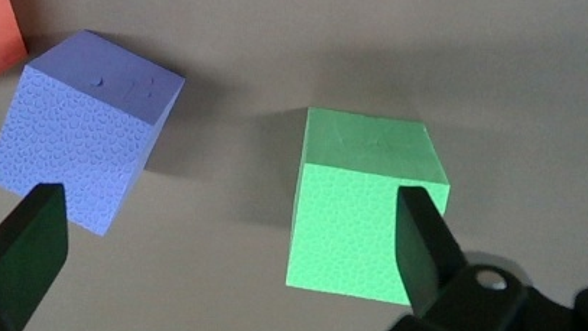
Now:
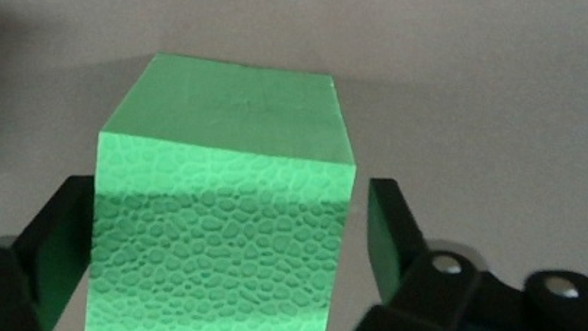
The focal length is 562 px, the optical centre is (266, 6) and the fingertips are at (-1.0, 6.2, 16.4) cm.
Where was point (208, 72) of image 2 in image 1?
[347, 121]
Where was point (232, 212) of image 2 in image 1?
[377, 210]
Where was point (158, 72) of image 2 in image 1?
[316, 121]
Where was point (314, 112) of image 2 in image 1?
[418, 149]
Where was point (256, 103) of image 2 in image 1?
[382, 143]
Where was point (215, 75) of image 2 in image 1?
[352, 123]
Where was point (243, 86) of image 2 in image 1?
[371, 131]
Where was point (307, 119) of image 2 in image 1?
[415, 154]
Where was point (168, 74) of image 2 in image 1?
[323, 123]
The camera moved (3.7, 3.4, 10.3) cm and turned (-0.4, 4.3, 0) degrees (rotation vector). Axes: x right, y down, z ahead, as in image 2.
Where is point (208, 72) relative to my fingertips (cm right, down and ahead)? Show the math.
In image 1: (347, 121)
Lens distortion: small
With the camera's turn undone = (347, 121) rotated by (0.4, -4.3, 0) degrees = (304, 116)
Disparity in x = 304 - 208 = 96 px
Pixels from centre = 304 - 266 = 38 px
Depth = (focal length * move right - pixels from centre * move ahead) / disparity = (562 * 3.7 - 38 * 10.3) / 96 = (2079.4 - 391.4) / 96 = 1688 / 96 = 17.6 cm
Right of the camera = (x - centre x) * depth / focal length = (208 - 266) * 17.6 / 562 = -1.8 cm
Down from the camera = (y - centre y) * depth / focal length = (72 - 6) * 17.6 / 562 = 2.1 cm
Offset = (right, down, depth) - fingertips = (-1.8, 2.1, 17.6) - (-1.0, 6.2, 16.4) = (-0.8, -4.1, 1.2) cm
Between the fingers? no
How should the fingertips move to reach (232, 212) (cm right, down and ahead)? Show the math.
In image 1: (377, 210)
Lens distortion: small
With the camera's turn undone = (377, 210) rotated by (0.4, -4.3, 0) degrees = (334, 203)
Disparity in x = 334 - 232 = 102 px
Pixels from centre = 334 - 266 = 68 px
Depth = (focal length * move right - pixels from centre * move ahead) / disparity = (562 * 3.7 - 68 * 10.3) / 102 = (2079.4 - 700.4) / 102 = 1379 / 102 = 13.5 cm
Right of the camera = (x - centre x) * depth / focal length = (232 - 266) * 13.5 / 562 = -0.8 cm
Down from the camera = (y - centre y) * depth / focal length = (212 - 6) * 13.5 / 562 = 4.9 cm
Offset = (right, down, depth) - fingertips = (-0.8, 4.9, 13.5) - (-1.0, 6.2, 16.4) = (0.2, -1.3, -2.9) cm
Between the fingers? maybe
